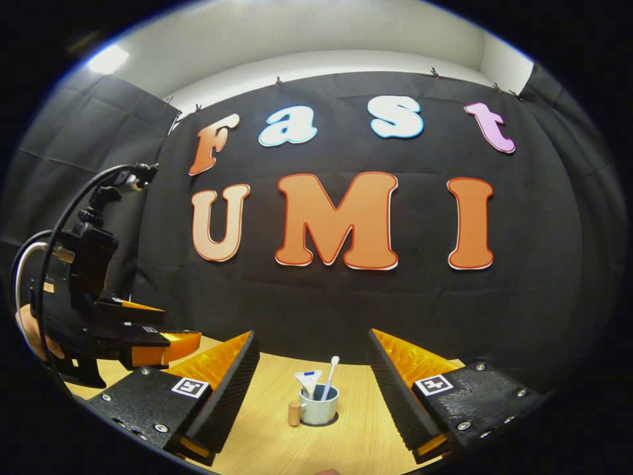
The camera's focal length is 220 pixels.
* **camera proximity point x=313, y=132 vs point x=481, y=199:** Point x=481, y=199.
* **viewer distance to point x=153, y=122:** 749 mm.
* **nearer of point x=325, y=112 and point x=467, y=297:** Point x=467, y=297.
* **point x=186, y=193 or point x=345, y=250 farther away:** Point x=186, y=193.
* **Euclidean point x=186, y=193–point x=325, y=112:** 692 mm.
